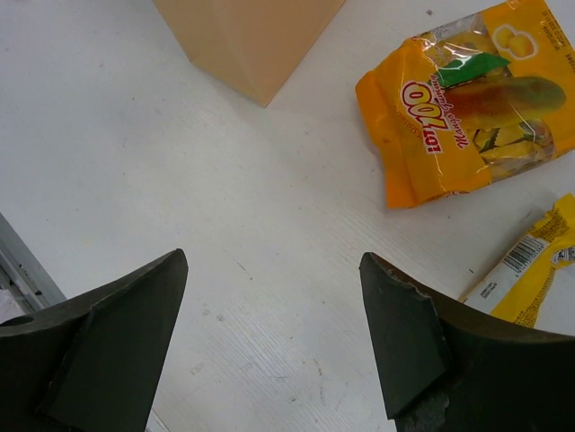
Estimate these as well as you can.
From where this photo was taken, how far away is pixel (180, 37)?
(A) 0.089 meters
(B) 0.345 meters
(C) 0.046 meters
(D) 0.176 meters
B
What's the range from the camera to pixel (249, 371)?
(A) 0.223 meters
(B) 0.325 meters
B
Estimate the distance between the camera and pixel (233, 110).
(A) 0.378 meters
(B) 0.792 meters
A
Next: pixel (329, 232) or pixel (84, 415), which is closer to the camera?
(A) pixel (84, 415)
(B) pixel (329, 232)
A
What depth does the camera see pixel (8, 255) at?
(A) 0.225 meters
(B) 0.688 meters
(C) 0.394 meters
(D) 1.201 meters
C
Is pixel (308, 392) less than 0.54 meters away from where the picture was taken?
(A) Yes
(B) No
A
Between pixel (308, 392) and pixel (249, 371), what's the distance?
(A) 0.057 meters
(B) 0.035 meters
A
